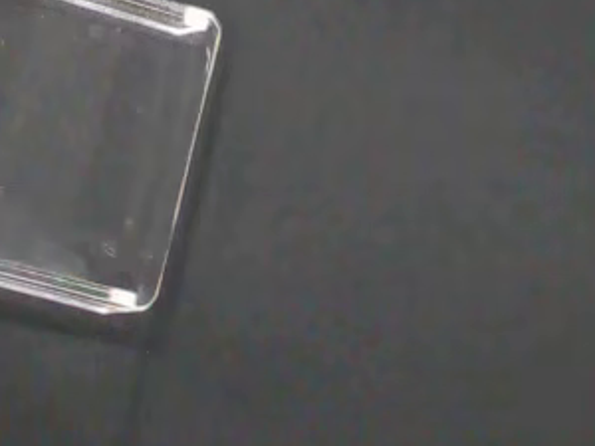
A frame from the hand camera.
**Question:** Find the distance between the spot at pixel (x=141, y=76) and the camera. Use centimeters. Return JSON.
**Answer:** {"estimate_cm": 35.6}

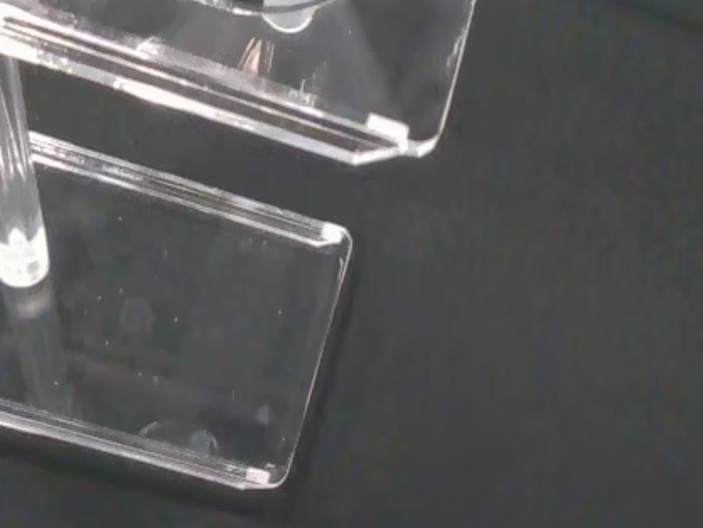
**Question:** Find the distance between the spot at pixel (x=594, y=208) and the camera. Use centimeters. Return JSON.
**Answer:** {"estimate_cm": 40.4}

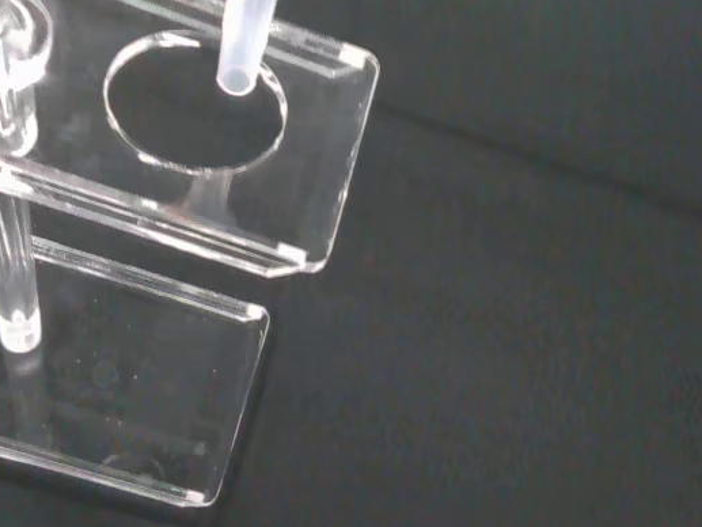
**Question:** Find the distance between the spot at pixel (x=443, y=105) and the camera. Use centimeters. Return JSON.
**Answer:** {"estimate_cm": 50.6}

